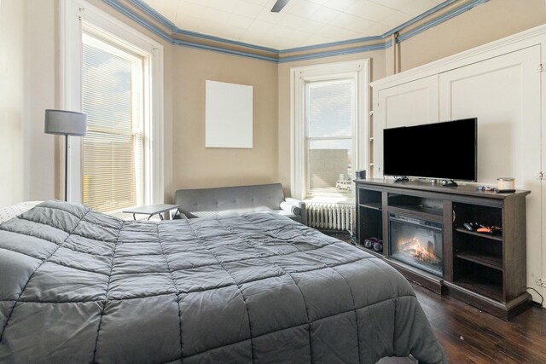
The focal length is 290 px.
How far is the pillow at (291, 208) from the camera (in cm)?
396.1
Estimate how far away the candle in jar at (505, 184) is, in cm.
219.9
